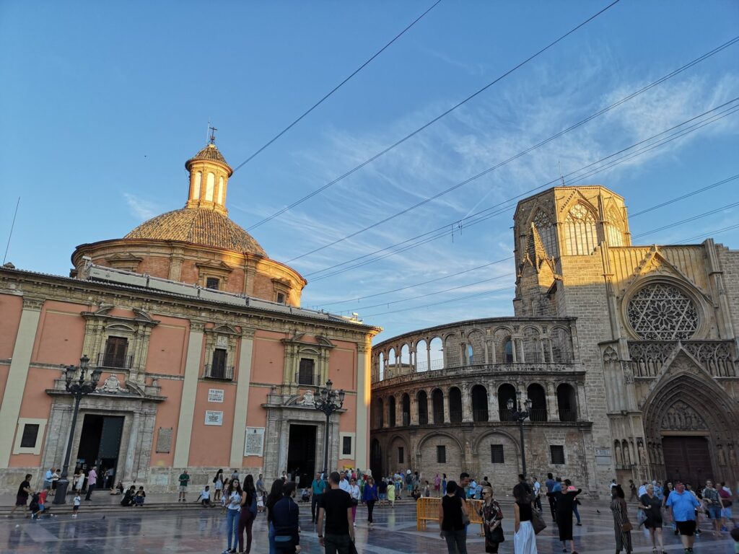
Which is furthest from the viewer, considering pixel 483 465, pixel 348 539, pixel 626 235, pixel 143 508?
pixel 626 235

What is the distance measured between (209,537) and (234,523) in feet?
8.68

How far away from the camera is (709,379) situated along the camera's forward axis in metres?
31.9

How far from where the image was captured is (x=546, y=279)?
44.6 meters

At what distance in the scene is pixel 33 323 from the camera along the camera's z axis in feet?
70.5

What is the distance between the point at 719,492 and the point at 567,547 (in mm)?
8179

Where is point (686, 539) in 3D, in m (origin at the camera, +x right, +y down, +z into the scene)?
(6.43, 5.34, 10.84)

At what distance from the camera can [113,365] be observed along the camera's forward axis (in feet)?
74.8

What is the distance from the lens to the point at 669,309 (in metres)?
35.0

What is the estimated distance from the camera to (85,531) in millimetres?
12414

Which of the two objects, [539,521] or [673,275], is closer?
[539,521]

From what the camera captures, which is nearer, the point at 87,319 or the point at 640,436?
the point at 87,319

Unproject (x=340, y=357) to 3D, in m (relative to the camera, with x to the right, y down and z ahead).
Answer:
(-1.56, 4.30, 28.59)

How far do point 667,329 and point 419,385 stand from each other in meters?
16.4

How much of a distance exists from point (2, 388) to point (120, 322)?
4.82 m

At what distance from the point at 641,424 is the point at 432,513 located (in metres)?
21.3

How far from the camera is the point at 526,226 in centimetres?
4953

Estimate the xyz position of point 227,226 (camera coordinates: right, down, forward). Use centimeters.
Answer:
(-920, -330, 3469)

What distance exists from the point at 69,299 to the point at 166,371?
500cm

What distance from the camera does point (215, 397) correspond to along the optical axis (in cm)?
2458

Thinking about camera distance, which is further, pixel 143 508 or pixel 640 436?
pixel 640 436

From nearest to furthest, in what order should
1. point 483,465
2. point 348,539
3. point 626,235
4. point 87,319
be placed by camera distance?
point 348,539 < point 87,319 < point 483,465 < point 626,235

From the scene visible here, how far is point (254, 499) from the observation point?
945 centimetres
